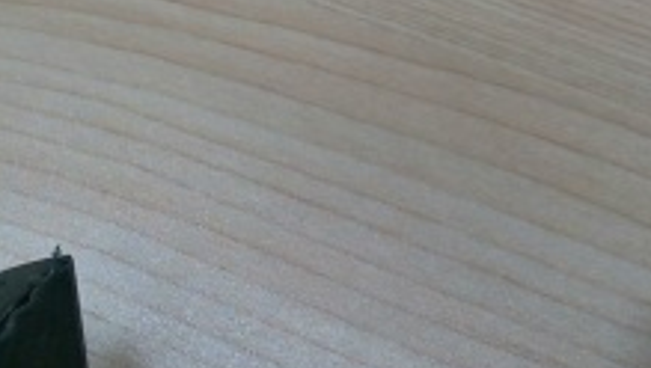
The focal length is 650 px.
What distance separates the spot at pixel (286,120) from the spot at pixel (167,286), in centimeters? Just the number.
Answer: 3.8
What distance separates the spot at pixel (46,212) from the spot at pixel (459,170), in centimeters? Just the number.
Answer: 7.3
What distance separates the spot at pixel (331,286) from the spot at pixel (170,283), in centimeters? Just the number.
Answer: 2.6
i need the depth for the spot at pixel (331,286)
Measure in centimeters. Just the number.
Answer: 10.5
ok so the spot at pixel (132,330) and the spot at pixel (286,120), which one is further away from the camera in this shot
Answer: spot at pixel (286,120)
